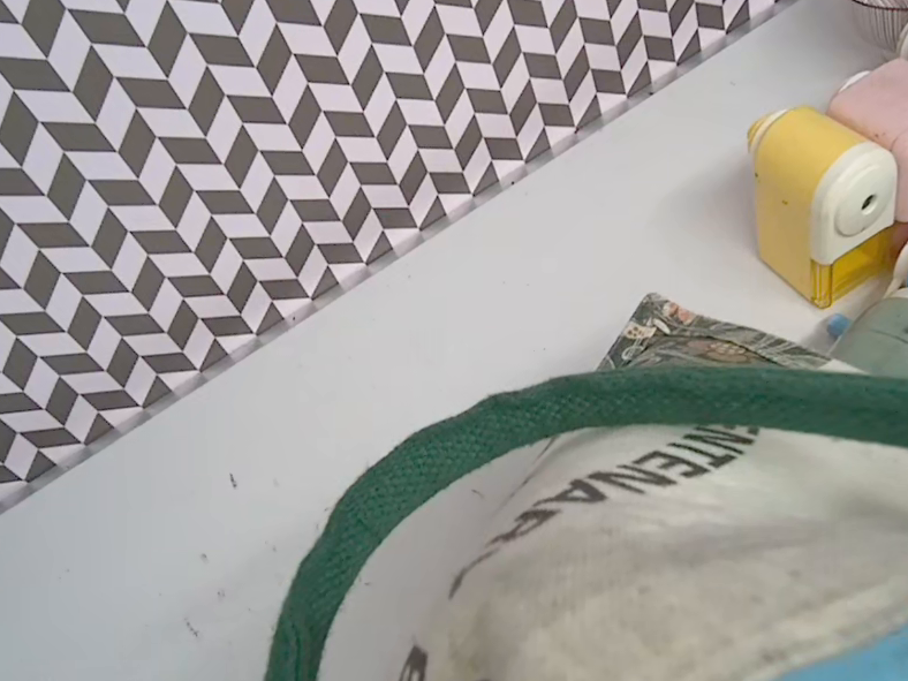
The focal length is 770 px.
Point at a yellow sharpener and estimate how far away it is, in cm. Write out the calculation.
Location: (827, 178)
Endpoints: (819, 111), (835, 303)
Apparent span = √((835 - 819)² + (303 - 111)²) = 193 px
Actual span ≈ 10.5 cm
Depth = focal length × actual span / apparent span = 770 × 10.5 / 193 = 41.9 cm
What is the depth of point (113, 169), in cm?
52.0
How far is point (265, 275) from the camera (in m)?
0.612
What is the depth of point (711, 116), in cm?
66.4
